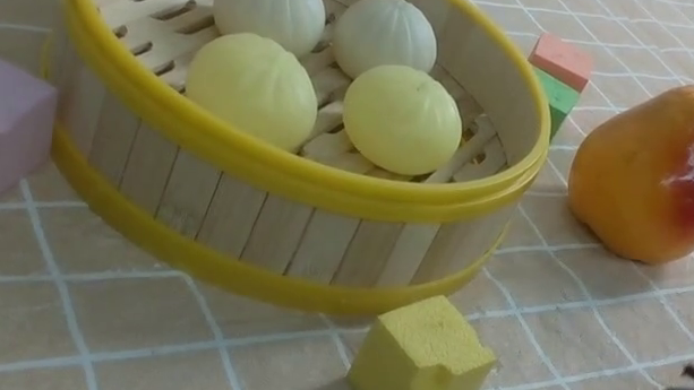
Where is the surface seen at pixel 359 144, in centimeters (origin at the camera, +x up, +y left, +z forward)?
(2.3, -0.6, 45.4)

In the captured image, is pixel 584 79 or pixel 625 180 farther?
pixel 584 79

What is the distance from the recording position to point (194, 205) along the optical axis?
1.256 ft

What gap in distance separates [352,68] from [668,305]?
0.199 meters

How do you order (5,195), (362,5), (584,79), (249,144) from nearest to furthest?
1. (249,144)
2. (5,195)
3. (362,5)
4. (584,79)

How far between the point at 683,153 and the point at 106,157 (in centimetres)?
27.5

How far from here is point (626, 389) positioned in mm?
445

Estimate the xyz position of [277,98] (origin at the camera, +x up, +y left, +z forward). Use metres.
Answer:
(0.039, 0.028, 0.416)

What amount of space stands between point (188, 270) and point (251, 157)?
58mm

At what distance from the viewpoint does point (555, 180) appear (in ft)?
1.841

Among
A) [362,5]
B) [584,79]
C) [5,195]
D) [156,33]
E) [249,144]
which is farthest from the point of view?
[584,79]

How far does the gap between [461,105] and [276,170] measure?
7.23 inches

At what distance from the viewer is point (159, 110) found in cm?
37.0

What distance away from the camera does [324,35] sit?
1.737 feet

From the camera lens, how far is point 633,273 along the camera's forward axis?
52.2cm

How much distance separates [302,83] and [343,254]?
0.082 m

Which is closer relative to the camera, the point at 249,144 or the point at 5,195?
the point at 249,144

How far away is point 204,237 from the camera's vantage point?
0.390m

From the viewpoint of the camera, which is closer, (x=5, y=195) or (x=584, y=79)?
(x=5, y=195)

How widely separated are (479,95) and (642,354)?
156mm

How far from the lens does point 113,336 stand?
358 millimetres

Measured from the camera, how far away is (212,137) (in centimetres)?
36.6

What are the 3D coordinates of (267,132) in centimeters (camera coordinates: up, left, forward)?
(2.5, 3.2, 41.3)
